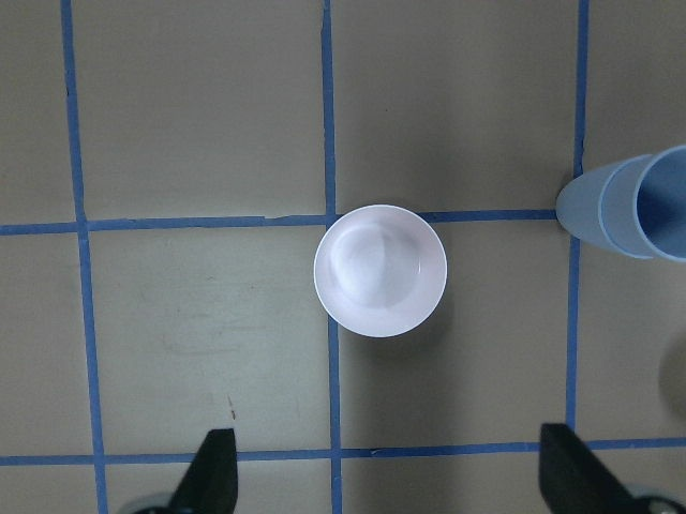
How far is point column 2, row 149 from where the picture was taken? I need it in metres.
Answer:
0.470
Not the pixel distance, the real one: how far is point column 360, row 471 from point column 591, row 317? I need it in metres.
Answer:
0.280
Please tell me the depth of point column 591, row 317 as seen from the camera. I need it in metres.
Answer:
0.493
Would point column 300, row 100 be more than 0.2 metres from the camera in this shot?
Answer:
yes
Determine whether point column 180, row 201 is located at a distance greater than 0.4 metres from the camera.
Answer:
yes
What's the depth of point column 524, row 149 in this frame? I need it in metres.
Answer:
0.475
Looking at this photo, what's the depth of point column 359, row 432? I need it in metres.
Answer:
0.503
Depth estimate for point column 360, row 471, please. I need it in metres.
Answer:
0.508
